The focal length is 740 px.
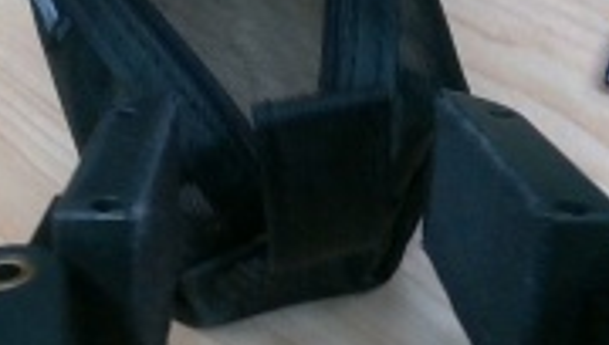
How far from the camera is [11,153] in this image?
0.194 m

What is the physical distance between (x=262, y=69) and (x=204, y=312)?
0.082m

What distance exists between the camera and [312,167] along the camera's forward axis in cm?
9.9

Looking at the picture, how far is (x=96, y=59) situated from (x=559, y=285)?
7.5 centimetres

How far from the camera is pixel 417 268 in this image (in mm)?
179

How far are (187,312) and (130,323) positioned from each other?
0.280 feet

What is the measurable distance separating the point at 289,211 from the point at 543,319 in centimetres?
4.5

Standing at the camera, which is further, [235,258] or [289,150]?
[235,258]

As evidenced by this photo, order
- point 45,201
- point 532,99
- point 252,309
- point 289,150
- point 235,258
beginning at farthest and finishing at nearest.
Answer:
1. point 532,99
2. point 45,201
3. point 252,309
4. point 235,258
5. point 289,150

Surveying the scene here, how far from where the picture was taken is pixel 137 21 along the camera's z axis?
108 mm

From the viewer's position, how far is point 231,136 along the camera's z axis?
99 mm

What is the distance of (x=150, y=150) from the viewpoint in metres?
0.084

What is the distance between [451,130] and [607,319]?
2.9cm

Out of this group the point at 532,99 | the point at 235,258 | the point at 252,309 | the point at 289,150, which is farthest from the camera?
the point at 532,99

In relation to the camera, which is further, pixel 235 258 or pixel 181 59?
pixel 235 258

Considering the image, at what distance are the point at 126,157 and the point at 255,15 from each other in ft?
0.496

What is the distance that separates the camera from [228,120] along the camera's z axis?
0.100 m

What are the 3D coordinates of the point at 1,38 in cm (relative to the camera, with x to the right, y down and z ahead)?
(-9.4, -4.1, 21.8)

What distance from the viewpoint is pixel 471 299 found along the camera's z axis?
0.092m

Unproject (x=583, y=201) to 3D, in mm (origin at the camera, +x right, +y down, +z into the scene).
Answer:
(28, 3, 77)

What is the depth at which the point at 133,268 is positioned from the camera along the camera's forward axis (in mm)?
73

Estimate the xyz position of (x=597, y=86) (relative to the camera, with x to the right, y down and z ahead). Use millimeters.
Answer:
(81, -25, 213)
